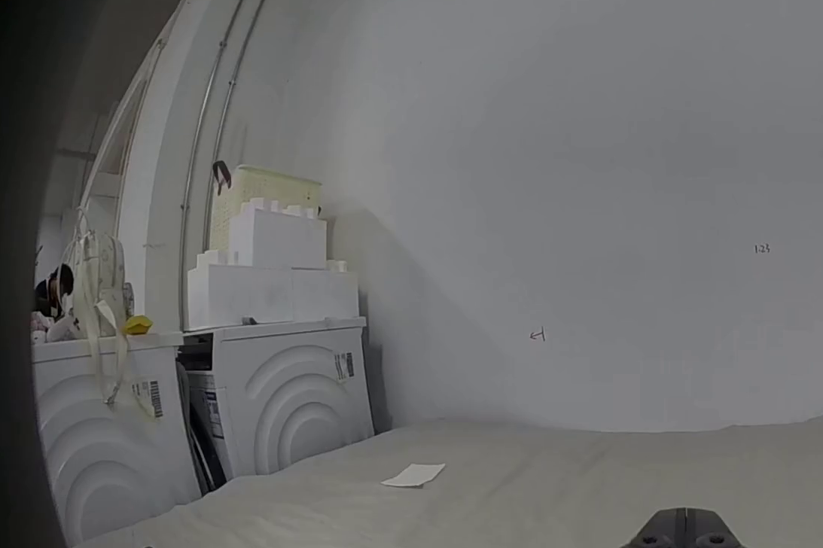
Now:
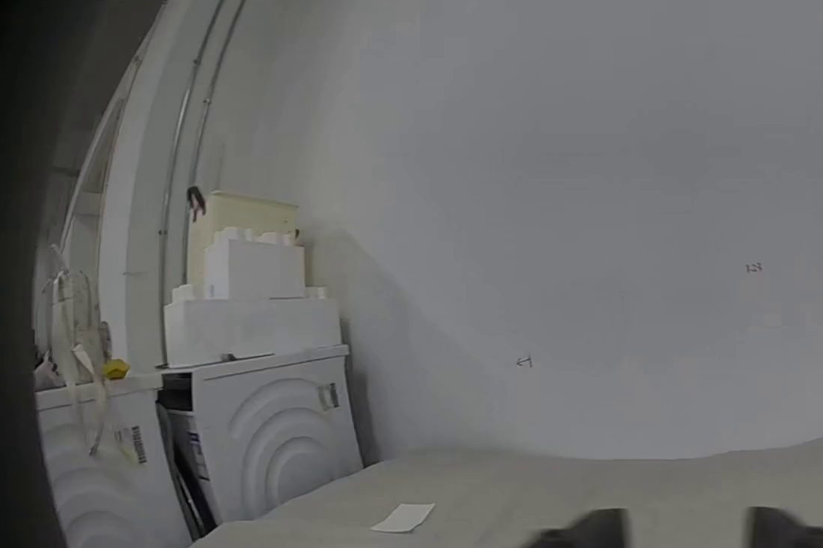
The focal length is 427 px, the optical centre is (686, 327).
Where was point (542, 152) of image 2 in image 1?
[561, 135]
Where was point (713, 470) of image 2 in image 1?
[717, 440]
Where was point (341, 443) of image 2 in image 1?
[354, 411]
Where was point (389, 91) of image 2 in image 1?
[413, 75]
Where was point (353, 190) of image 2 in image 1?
[375, 169]
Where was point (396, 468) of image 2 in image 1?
[407, 435]
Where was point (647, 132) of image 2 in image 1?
[661, 118]
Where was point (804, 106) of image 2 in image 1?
[813, 96]
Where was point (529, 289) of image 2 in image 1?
[545, 265]
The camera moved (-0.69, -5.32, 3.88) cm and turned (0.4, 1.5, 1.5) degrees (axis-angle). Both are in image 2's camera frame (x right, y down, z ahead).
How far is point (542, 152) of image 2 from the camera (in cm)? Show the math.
Same point in image 1: (561, 135)
Lens distortion: too large to triangulate
Estimated depth ≈ 109.6 cm
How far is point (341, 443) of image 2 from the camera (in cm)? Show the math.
Same point in image 1: (354, 411)
Lens distortion: too large to triangulate
Estimated depth ≈ 96.2 cm
